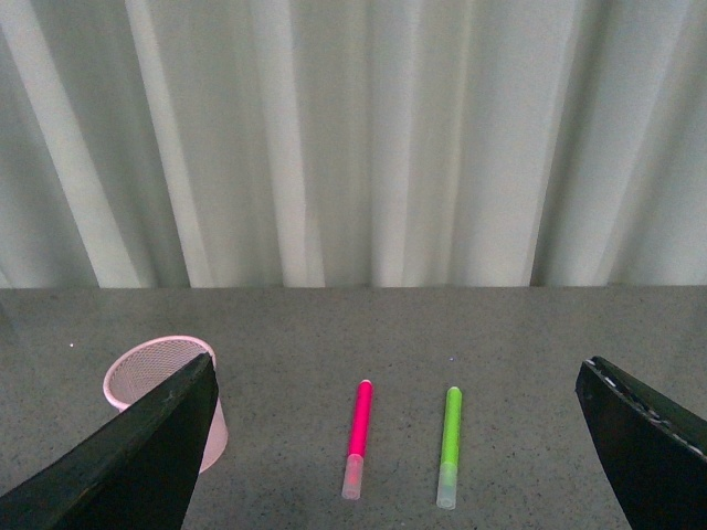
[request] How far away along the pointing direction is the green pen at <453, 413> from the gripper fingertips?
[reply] Approx. 233 mm.
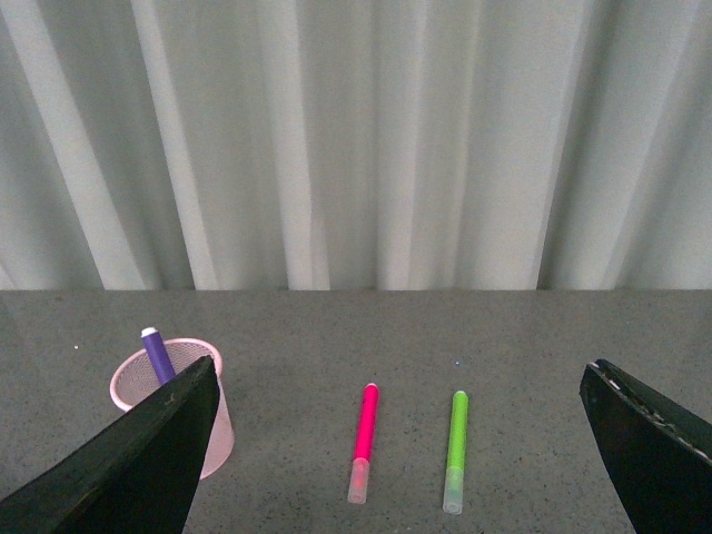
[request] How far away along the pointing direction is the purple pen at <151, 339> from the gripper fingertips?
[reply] Approx. 182 mm.
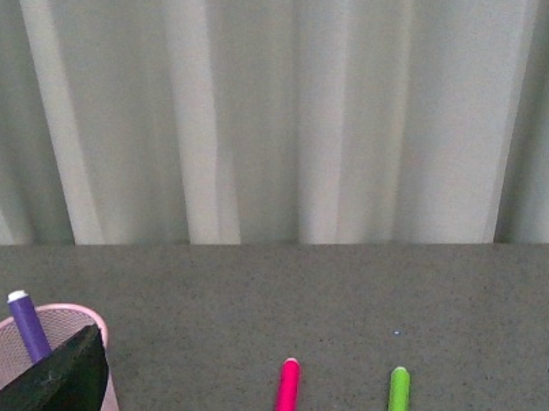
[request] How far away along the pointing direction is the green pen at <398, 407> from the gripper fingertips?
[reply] Approx. 223 mm.
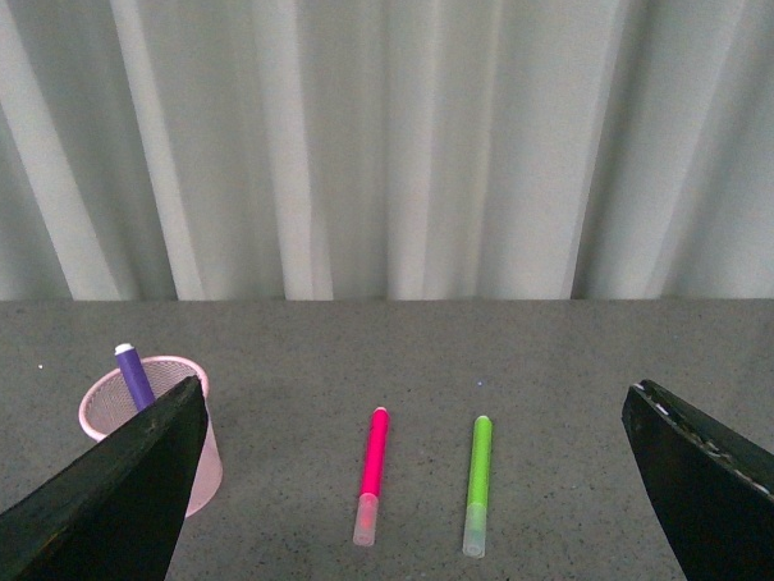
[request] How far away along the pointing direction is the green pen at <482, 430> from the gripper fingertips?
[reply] Approx. 249 mm.
